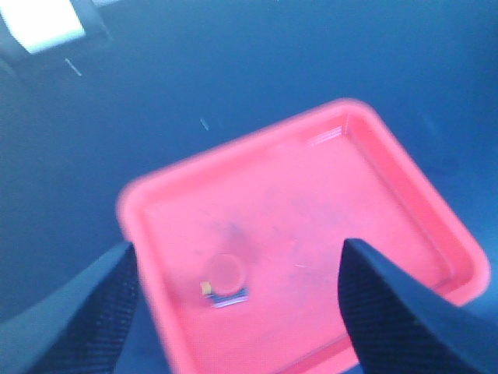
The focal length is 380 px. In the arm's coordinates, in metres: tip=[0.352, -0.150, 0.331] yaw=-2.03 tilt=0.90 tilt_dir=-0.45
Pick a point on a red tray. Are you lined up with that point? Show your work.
Red tray: at (274, 199)
Spot straight below the gripper: (239, 352)
Offset right in the image ≈ 0.044 m
Offset up in the image ≈ 0.171 m
Image right, in the arm's axes = (cos(yaw), sin(yaw)) = (cos(-2.03), sin(-2.03)) = (-0.443, -0.896)
Image up, in the arm's axes = (-sin(yaw), cos(yaw)) = (0.896, -0.443)
Move = offset right × image right + offset up × image up = 0.044 × (-0.443, -0.896) + 0.171 × (0.896, -0.443) = (0.134, -0.115) m
Goal = tip + move = (0.352, -0.150) + (0.134, -0.115) = (0.486, -0.265) m
Length of the move = √(0.134² + (-0.115)²) = 0.177 m
Lined up (within 0.02 m)? 0.177 ≥ 0.02, so no
